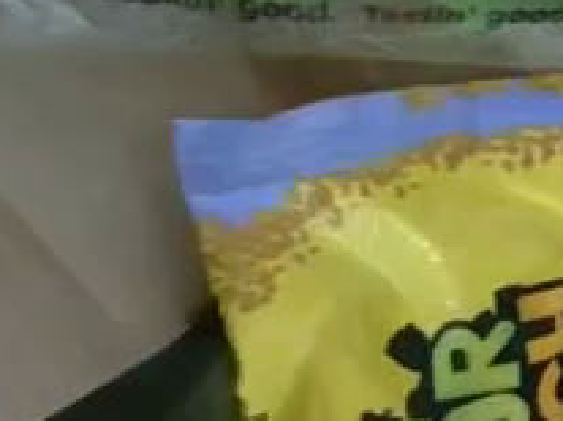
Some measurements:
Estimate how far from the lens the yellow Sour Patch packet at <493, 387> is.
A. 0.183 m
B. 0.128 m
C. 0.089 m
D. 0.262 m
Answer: C
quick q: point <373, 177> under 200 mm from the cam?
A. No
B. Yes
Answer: B
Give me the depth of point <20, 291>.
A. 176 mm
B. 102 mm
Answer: B
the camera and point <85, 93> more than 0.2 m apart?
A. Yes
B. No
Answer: B
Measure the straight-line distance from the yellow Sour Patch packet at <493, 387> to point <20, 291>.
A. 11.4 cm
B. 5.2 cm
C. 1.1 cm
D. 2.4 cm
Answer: B
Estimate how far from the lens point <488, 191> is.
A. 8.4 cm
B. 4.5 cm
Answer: A
